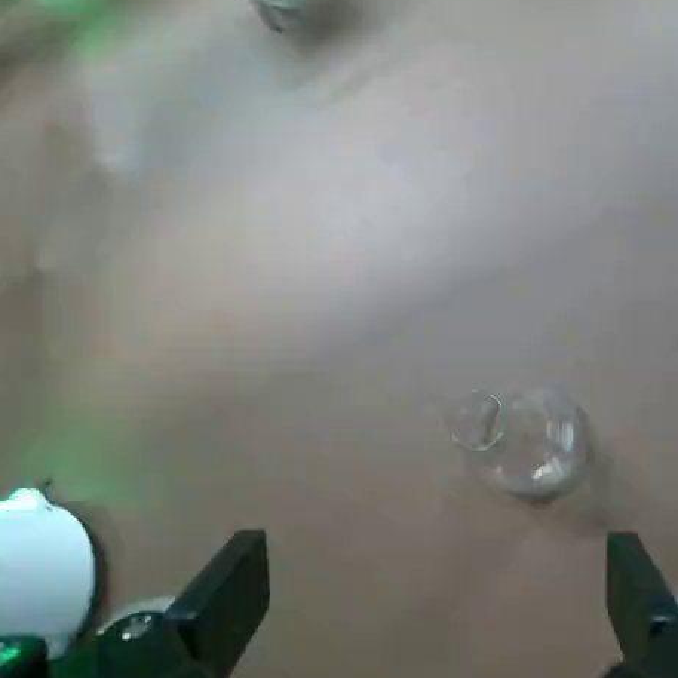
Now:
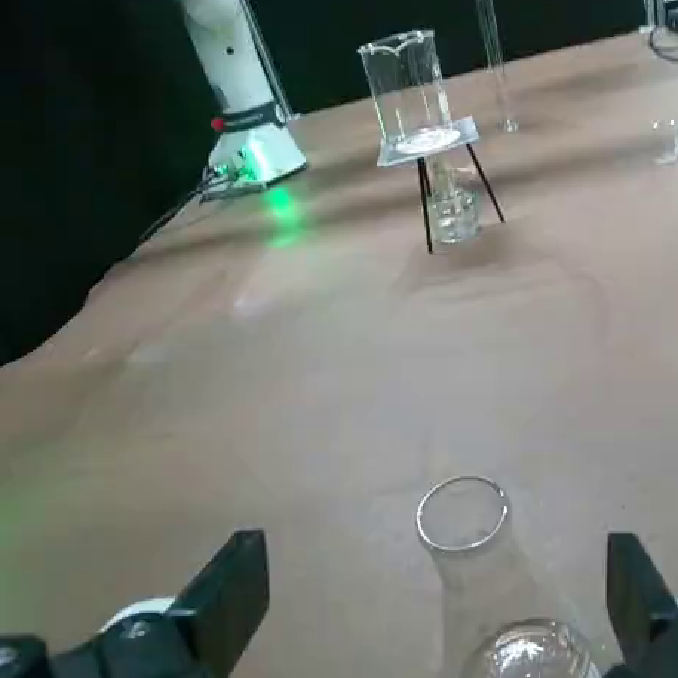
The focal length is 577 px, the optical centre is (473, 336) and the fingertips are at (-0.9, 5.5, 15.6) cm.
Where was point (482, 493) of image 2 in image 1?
[481, 407]
